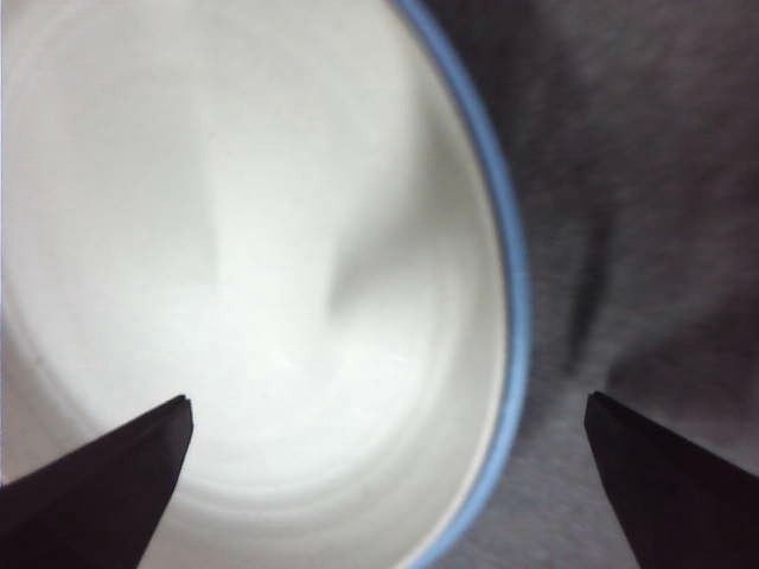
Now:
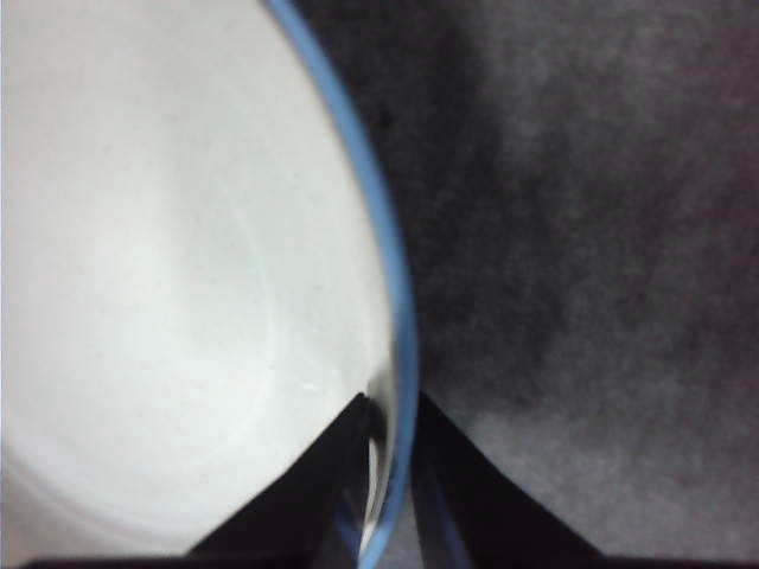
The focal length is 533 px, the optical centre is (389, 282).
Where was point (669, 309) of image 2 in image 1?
[713, 284]
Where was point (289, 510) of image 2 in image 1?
on the gripper
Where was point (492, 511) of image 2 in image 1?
on the gripper
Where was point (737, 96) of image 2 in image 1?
out of view
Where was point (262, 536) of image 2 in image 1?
on the gripper
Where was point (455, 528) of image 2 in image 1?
on the gripper
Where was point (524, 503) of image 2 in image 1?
on the gripper
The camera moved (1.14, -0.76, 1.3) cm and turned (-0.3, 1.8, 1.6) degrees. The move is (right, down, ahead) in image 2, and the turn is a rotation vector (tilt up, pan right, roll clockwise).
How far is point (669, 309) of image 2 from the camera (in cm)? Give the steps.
In image 1: (713, 284)
Lens distortion: small
Corrected for the turn = (713, 284) rotated by (0.3, -1.8, -1.6) degrees = (690, 273)
Shift in y = 273 − 309 = -36 px
Pixels from centre = 273 − 282 = -9 px
Depth = (focal length × move down − pixels from centre × move ahead) ÷ shift = (533 × (-0.76) − (-9) × 1.3) ÷ (-36) = (-405.08 − (-11.7)) ÷ (-36) = -393.38 ÷ (-36) = 10.9 cm
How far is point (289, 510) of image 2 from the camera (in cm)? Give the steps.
In image 1: it moves with the camera, so can't triangulate
Depth by eye ≈ 7.6 cm
